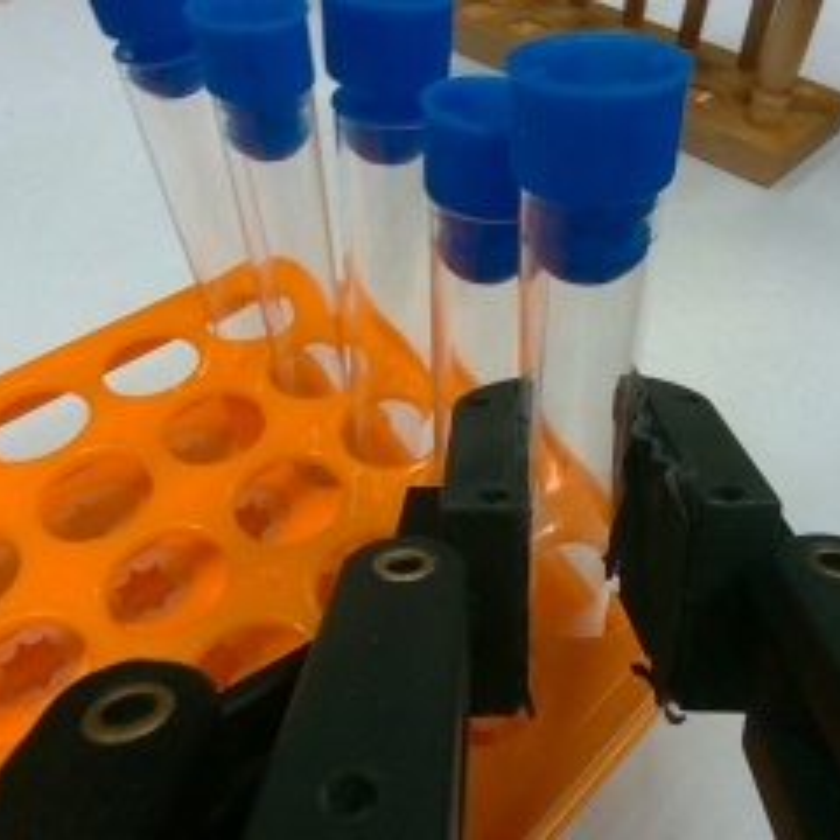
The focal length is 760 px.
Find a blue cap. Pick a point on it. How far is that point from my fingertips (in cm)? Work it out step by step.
Where the fingertips would meet: pixel (568, 472), depth: about 11.4 cm
Blue cap: pixel (250, 33), depth: about 9.7 cm
Ahead = object depth - fingertip depth = 9.7 - 11.4 = -1.7 cm
Right of the fingertips: about -4.2 cm
Down from the fingertips: about -5.8 cm
Straight-line distance = sqrt(ahead^2 + right^2 + down^2) = sqrt((-1.7)^2 + (-4.2)^2 + (-5.8)^2) = 7.4 cm
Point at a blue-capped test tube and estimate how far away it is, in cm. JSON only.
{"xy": [572, 89], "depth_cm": 5.5}
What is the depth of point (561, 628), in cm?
9.5
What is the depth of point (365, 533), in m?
0.12
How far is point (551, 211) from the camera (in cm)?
6.3
